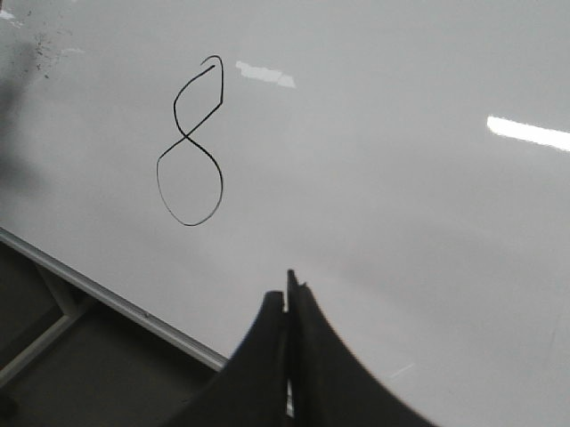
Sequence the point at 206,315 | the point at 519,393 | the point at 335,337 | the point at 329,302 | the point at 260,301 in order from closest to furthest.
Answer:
the point at 335,337 → the point at 519,393 → the point at 329,302 → the point at 260,301 → the point at 206,315

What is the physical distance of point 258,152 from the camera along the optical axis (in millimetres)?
413

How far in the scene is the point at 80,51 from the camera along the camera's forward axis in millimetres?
508

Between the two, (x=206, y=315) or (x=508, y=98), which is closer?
(x=508, y=98)

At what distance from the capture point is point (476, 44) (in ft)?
1.040

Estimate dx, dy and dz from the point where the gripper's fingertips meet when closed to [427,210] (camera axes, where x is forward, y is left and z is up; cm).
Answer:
(22.7, -11.1, 2.6)

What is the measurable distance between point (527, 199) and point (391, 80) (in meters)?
0.133

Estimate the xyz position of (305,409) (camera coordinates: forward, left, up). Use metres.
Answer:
(0.065, -0.003, -0.030)

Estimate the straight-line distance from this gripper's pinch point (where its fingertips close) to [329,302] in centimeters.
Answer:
28.5

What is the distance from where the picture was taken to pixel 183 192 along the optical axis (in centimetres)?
46.2

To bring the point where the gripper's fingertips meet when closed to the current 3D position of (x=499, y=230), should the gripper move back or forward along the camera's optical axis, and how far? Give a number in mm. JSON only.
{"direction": "forward", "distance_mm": 205}

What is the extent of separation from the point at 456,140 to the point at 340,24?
134mm

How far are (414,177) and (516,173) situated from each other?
0.070 meters

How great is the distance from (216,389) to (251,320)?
0.377 metres

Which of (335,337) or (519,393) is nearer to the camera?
(335,337)

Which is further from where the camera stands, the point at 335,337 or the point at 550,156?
the point at 550,156

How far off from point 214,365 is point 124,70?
0.329 meters

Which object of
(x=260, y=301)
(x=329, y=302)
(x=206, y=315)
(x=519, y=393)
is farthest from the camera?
(x=206, y=315)

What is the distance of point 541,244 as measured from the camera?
1.014ft

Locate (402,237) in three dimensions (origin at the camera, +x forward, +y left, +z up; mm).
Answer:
(355, -97, -28)

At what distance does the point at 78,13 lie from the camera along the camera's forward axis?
0.500m

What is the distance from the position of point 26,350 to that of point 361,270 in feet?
3.673

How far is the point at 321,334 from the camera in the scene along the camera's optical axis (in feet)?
0.290

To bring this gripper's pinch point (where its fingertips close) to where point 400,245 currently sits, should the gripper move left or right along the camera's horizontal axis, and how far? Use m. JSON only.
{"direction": "right", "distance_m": 0.093}

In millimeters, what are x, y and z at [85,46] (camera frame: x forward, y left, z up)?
(502, 223, 178)

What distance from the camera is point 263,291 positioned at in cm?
42.7

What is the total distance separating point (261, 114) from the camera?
0.408 meters
